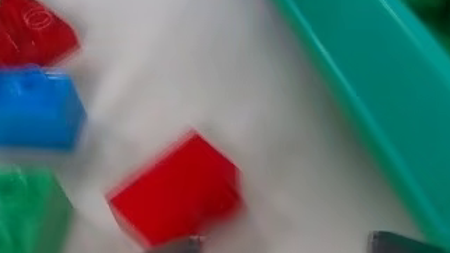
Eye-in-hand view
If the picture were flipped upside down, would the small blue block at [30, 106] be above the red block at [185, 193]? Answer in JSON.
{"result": "no"}

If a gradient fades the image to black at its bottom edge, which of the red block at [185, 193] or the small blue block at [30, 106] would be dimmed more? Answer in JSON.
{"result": "the red block"}

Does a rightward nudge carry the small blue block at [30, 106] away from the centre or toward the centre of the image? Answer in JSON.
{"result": "toward the centre"}

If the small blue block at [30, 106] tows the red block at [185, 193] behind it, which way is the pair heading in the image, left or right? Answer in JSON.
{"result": "left"}

